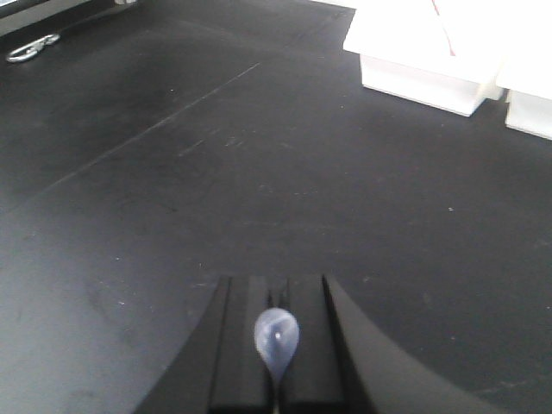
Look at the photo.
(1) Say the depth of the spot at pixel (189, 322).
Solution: The depth is 29.6 cm.
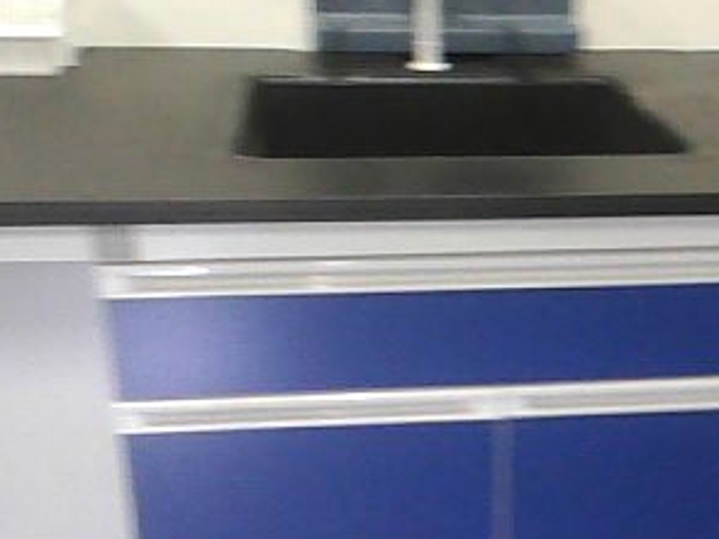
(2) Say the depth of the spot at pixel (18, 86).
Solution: The depth is 160.9 cm.
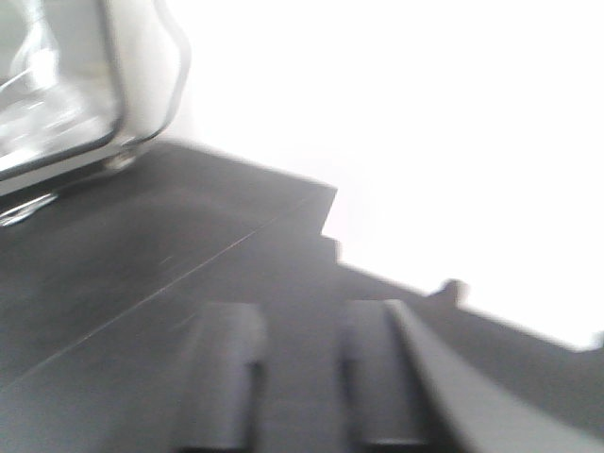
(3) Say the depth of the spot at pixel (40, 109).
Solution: The depth is 76.3 cm.
